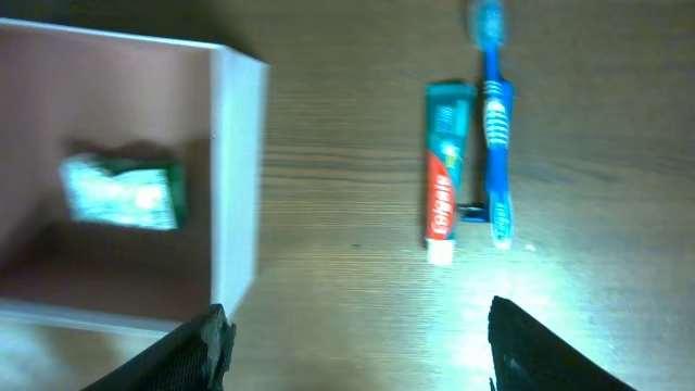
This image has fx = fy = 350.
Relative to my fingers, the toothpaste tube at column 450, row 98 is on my right.
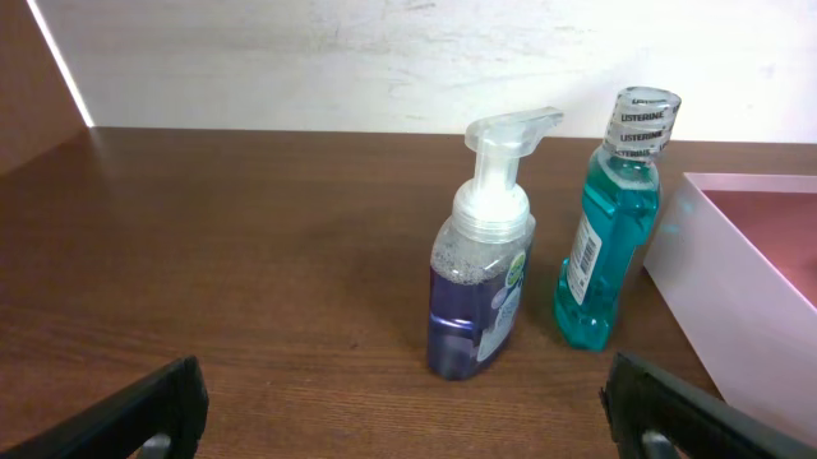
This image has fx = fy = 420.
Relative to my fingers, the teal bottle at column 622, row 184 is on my right.
